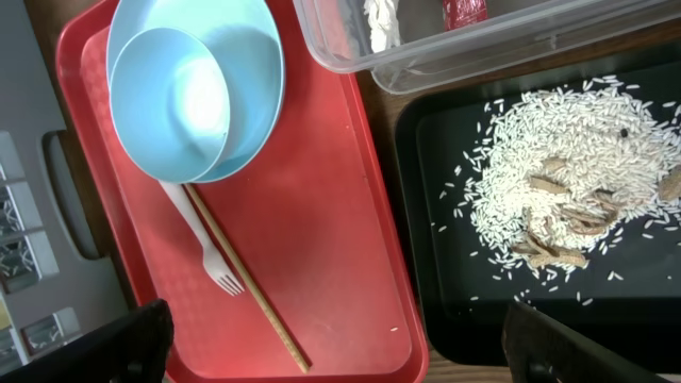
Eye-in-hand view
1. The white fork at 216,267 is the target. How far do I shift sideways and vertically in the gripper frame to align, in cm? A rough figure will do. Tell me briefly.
You'd move 12 cm left and 13 cm down.
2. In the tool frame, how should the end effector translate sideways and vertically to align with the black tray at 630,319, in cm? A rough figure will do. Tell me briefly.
It's 20 cm right and 10 cm down.
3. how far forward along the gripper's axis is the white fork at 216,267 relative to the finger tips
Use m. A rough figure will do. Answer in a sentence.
To be level with the white fork at 216,267, the gripper must still advance 0.20 m.
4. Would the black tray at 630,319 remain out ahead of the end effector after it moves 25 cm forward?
No
